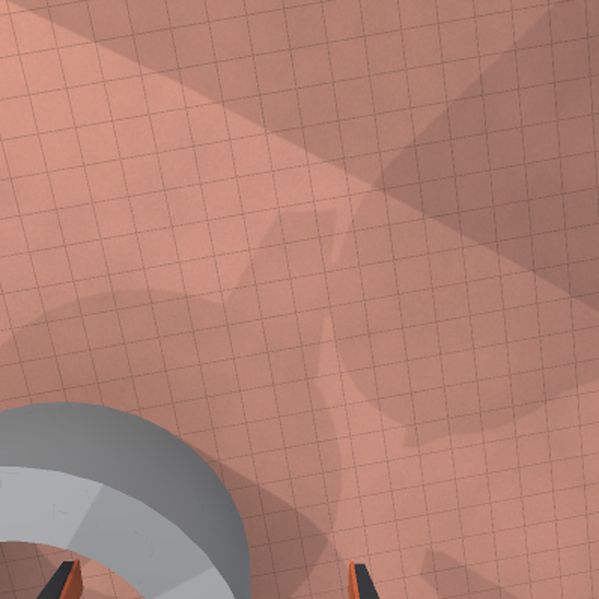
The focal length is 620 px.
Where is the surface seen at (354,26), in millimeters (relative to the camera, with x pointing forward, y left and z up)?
(173, -15, 73)

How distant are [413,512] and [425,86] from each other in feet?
0.416

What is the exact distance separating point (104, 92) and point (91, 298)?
56 mm

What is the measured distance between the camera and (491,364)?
7.50 inches

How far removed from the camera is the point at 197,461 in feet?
0.592

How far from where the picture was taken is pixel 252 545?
19.1 centimetres

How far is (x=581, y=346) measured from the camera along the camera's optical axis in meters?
0.193

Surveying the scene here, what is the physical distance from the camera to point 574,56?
180 mm

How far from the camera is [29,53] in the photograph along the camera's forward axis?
0.166 meters

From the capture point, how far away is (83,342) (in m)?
0.177

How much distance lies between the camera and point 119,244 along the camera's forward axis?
0.573 ft

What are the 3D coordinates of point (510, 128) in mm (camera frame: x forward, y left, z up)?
(181, -59, 48)

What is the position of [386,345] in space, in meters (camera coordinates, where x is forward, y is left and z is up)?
(0.186, -0.026, -0.014)

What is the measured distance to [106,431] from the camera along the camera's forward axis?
0.534 ft
